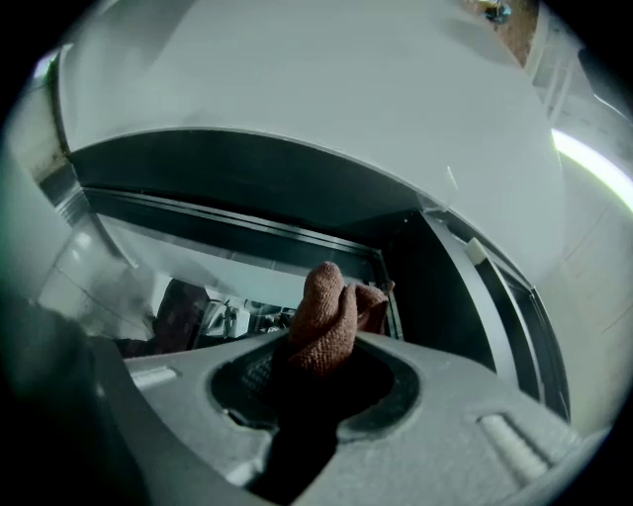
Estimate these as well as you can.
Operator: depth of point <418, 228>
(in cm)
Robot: I'd say 16.4 cm.
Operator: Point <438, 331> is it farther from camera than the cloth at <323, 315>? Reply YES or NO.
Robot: YES
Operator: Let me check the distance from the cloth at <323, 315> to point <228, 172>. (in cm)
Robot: Straight line: 18.3 cm.
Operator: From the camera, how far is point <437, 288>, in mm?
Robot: Around 122 mm.
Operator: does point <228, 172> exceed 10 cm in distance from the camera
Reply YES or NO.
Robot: YES
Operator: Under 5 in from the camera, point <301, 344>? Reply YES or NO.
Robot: YES
